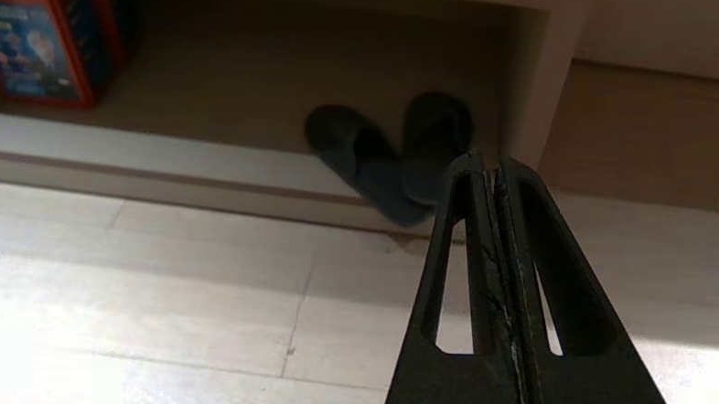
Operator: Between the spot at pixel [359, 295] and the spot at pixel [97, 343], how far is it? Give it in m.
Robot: 0.340 m
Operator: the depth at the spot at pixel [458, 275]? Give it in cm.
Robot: 82.6 cm
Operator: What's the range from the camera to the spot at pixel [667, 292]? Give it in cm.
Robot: 84.7 cm
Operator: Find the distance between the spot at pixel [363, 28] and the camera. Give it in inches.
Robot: 44.9 in
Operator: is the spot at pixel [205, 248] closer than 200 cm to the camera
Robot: Yep
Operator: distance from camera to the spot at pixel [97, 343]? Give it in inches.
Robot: 32.0 in
